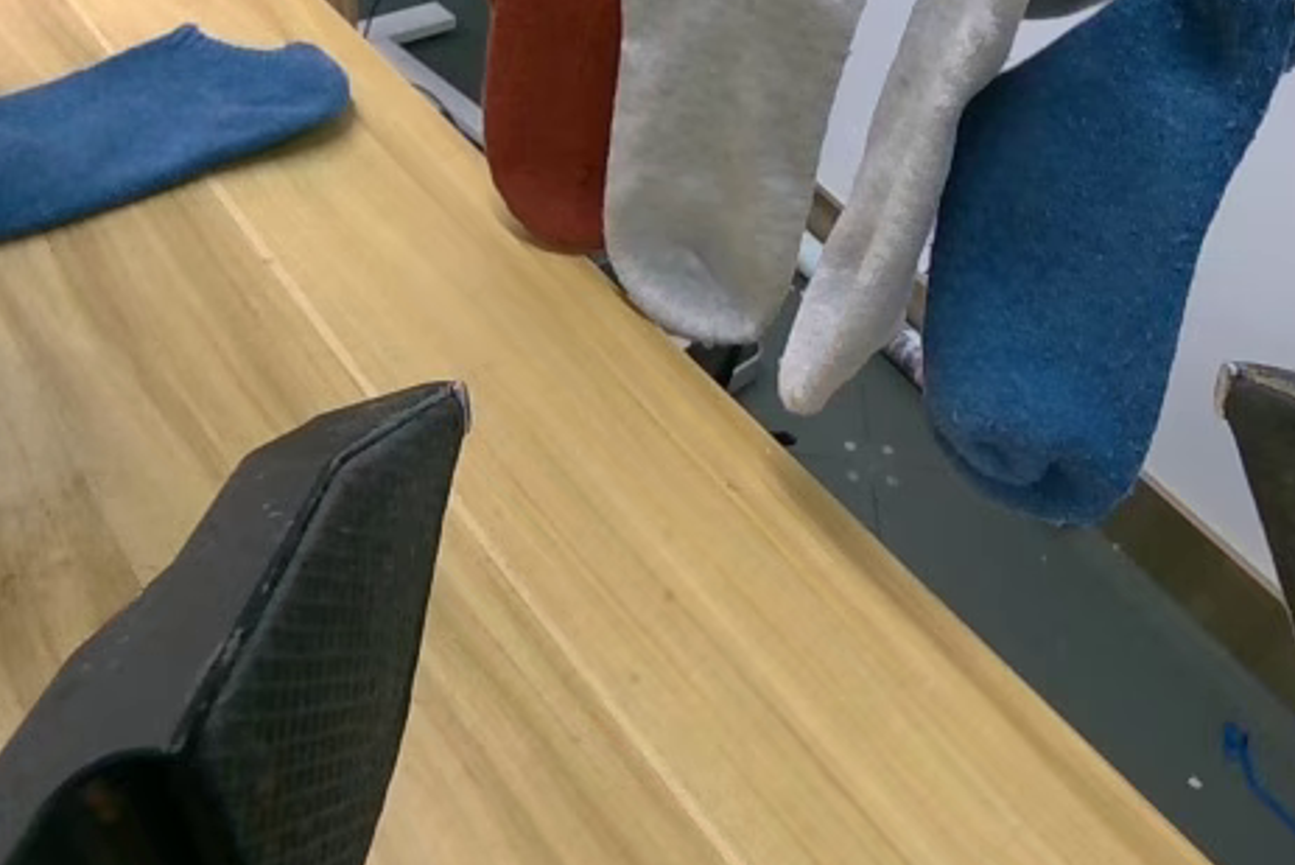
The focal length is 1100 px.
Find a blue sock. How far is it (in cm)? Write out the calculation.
Location: (1100, 155)
Edge pixels: (957, 150), (1195, 263)
Size in the image = sqrt((1195 - 957)^2 + (263 - 150)^2) = 263 px
True size: about 7.1 cm
Depth = focal length * true size / size in the image = 1100 * 7.1 / 263 = 29.7 cm
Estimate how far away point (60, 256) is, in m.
0.384
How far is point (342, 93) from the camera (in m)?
0.477
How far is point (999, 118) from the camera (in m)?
0.302
